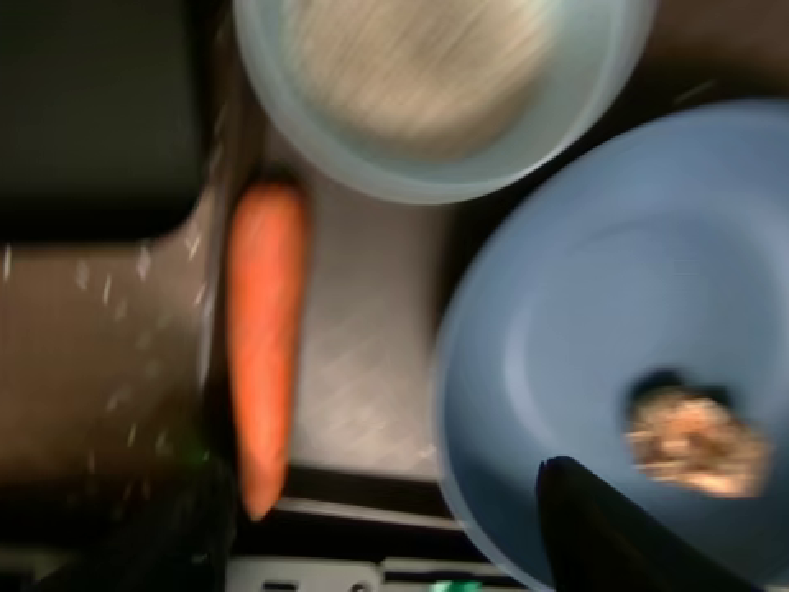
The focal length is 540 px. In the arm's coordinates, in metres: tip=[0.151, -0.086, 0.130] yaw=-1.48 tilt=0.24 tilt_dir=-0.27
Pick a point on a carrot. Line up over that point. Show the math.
Carrot: at (272, 224)
Going straight down, the gripper lands at: (357, 299)
Gap right in the picture ≈ -0.033 m
Gap up in the picture ≈ 0.034 m
Picture right, in the arm's axes = (cos(yaw), sin(yaw)) = (cos(-1.48), sin(-1.48)) = (0.091, -0.996)
Picture up, in the arm's axes = (-sin(yaw), cos(yaw)) = (0.996, 0.091)
Move = gap right × picture right + gap up × picture up = -0.033 × (0.091, -0.996) + 0.034 × (0.996, 0.091) = (0.031, 0.036) m
Target = tip + move = (0.151, -0.086) + (0.031, 0.036) = (0.182, -0.050) m
Distance to move = √(0.031² + 0.036²) = 0.048 m
Lined up before moving (within 0.02 m)? 0.048 ≥ 0.02, so no
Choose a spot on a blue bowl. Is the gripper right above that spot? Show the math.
Blue bowl: at (699, 260)
Going straight down, the gripper lands at: (357, 299)
Gap right in the picture ≈ 0.150 m
Gap up in the picture ≈ 0.018 m
Picture right, in the arm's axes = (cos(yaw), sin(yaw)) = (cos(-1.48), sin(-1.48)) = (0.091, -0.996)
Picture up, in the arm's axes = (-sin(yaw), cos(yaw)) = (0.996, 0.091)
Move = gap right × picture right + gap up × picture up = 0.150 × (0.091, -0.996) + 0.018 × (0.996, 0.091) = (0.032, -0.148) m
Target = tip + move = (0.151, -0.086) + (0.032, -0.148) = (0.183, -0.234) m
Distance to move = √(0.032² + (-0.148)²) = 0.151 m
Lined up (within 0.02 m)? 0.151 ≥ 0.02, so no
